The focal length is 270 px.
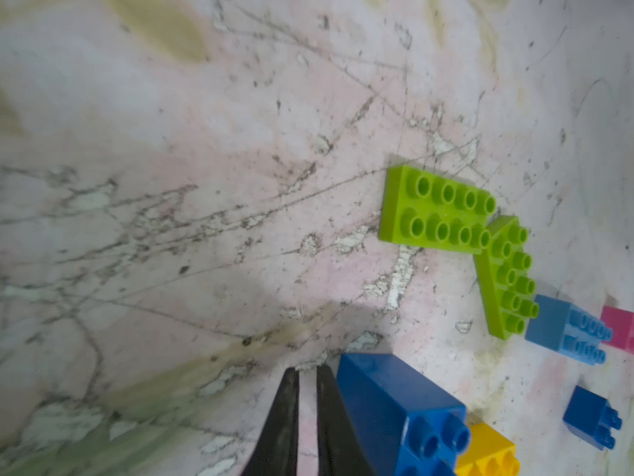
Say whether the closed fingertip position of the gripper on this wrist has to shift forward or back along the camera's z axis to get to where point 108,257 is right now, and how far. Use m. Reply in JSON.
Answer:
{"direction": "back", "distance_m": 0.020}

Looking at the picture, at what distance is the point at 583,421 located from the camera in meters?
0.230

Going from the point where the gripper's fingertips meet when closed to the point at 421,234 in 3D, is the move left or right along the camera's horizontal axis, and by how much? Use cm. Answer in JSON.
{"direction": "right", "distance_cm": 4.7}

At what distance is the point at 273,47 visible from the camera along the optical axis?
0.092 m

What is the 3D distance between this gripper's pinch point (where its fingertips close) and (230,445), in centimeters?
3.8

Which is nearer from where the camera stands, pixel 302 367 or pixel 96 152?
pixel 96 152

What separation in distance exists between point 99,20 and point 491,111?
0.178 m

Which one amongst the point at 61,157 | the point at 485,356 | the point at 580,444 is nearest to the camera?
the point at 61,157

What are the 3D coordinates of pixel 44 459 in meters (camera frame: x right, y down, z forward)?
(-0.077, 0.059, 0.075)

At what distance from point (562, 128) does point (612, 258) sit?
14.8cm

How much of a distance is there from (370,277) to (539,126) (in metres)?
0.156

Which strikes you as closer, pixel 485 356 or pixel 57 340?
pixel 57 340

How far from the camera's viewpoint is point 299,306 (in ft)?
0.353

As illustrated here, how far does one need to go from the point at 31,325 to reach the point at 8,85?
0.058 meters

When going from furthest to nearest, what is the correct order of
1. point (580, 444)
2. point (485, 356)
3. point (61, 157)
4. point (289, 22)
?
point (580, 444) > point (485, 356) > point (289, 22) > point (61, 157)

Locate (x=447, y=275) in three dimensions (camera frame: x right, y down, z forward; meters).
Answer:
(0.071, 0.019, 0.149)

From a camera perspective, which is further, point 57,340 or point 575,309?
point 575,309

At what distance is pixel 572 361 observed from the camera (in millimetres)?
235

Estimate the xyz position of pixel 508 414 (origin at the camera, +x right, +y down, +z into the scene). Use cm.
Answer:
(13.5, 11.6, 19.5)

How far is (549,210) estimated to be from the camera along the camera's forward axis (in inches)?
7.59

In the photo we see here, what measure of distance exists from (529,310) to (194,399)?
18.7 centimetres

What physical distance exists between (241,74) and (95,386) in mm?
102

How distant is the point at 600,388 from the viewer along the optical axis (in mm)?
274

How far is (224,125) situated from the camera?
87 mm

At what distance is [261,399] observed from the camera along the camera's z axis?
0.104 metres

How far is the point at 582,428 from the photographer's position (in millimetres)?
229

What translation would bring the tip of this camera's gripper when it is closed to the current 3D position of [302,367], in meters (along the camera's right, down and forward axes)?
(-0.003, 0.002, 0.015)
